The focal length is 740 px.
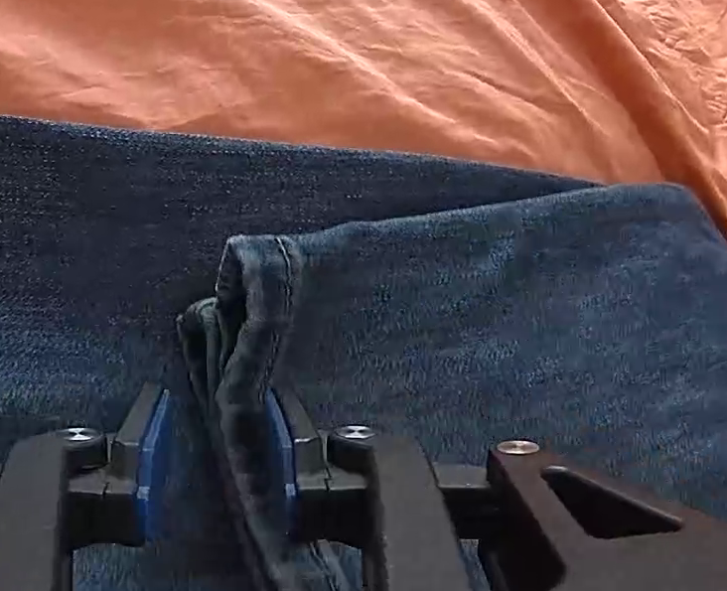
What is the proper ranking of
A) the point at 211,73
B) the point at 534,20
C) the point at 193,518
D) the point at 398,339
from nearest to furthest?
the point at 193,518
the point at 398,339
the point at 211,73
the point at 534,20

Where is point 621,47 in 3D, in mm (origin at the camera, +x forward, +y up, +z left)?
(365, 126, -141)

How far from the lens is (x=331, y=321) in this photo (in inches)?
7.01

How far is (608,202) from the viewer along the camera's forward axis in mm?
261

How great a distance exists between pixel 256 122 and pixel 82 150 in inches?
2.77

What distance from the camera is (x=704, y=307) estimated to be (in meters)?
0.26

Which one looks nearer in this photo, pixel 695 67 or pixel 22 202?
pixel 22 202

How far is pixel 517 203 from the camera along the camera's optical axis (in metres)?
0.24

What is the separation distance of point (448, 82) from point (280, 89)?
0.08 metres

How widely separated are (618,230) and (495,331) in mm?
83

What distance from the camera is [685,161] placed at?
0.35m

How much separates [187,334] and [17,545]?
98 mm

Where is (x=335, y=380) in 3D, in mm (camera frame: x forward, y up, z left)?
(174, -20, 6)

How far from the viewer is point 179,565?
14.4cm

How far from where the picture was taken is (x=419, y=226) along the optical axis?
0.678 ft

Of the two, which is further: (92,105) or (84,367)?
(92,105)

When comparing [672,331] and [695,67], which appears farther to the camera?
[695,67]

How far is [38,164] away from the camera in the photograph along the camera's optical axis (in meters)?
0.17

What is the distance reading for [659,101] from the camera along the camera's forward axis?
357 millimetres

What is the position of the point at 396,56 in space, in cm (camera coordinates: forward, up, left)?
(29.0, 9.5, -1.5)

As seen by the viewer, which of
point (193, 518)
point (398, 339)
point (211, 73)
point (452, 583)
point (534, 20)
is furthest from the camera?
point (534, 20)

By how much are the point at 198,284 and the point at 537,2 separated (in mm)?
284

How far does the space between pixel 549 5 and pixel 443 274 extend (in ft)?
0.79
